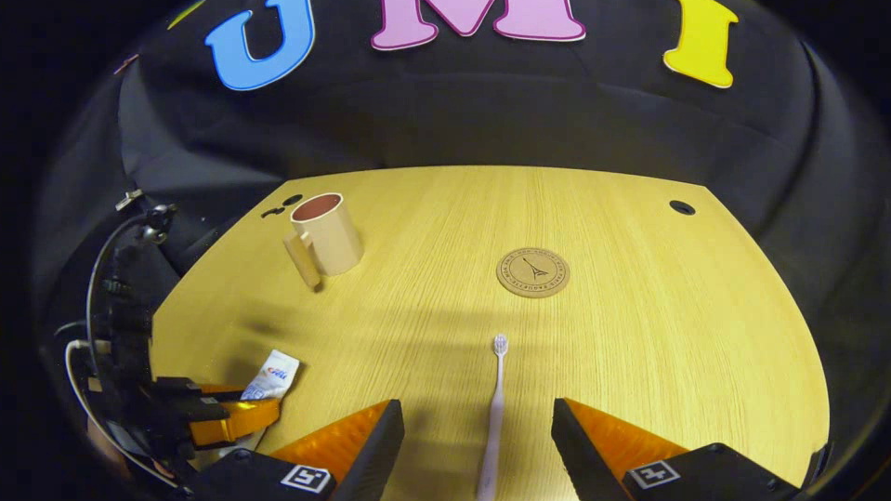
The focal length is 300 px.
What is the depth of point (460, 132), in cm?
53.8
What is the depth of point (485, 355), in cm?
28.0
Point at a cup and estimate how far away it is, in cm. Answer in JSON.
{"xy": [325, 233], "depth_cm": 33.9}
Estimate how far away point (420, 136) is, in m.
0.56
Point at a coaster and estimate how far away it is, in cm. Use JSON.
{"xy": [533, 271], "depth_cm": 36.2}
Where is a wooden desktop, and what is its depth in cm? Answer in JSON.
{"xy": [659, 352], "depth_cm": 25.5}
